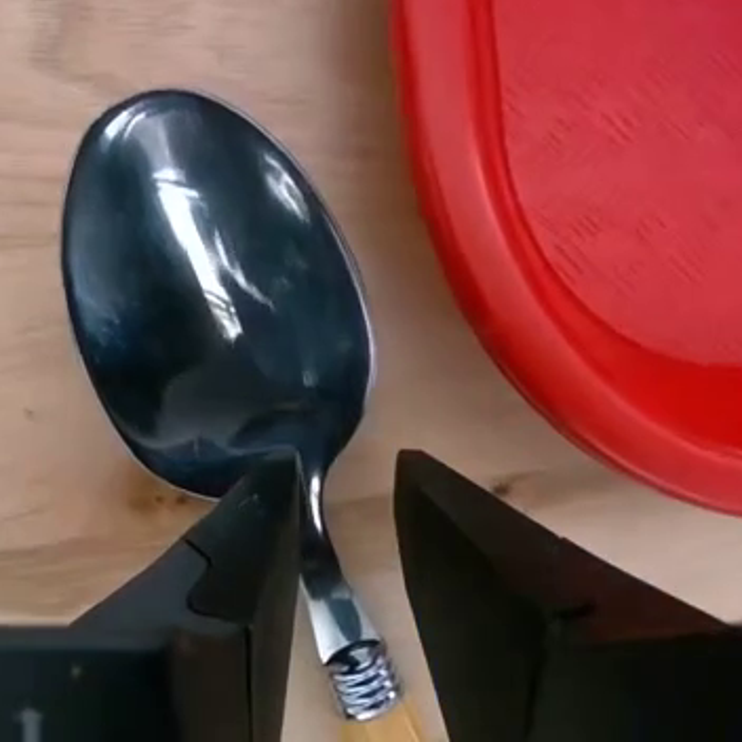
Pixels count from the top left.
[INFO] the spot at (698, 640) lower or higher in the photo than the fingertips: lower
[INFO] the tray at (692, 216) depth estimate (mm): 108
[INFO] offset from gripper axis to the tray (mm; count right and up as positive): (+56, +41)
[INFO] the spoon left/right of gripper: left
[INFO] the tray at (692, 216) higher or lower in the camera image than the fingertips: higher
